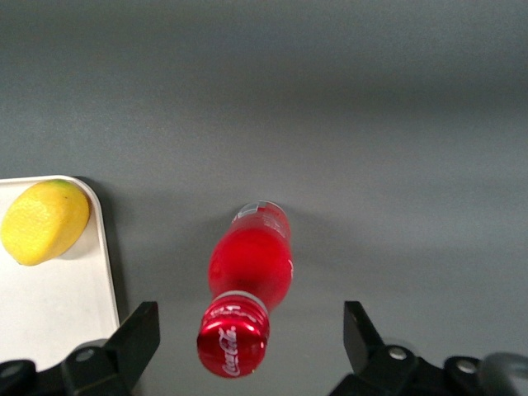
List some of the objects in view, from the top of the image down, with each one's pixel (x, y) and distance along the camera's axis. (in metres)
- yellow lemon: [49, 216], 0.247 m
- red coca-cola bottle: [251, 266], 0.165 m
- white tray: [49, 308], 0.313 m

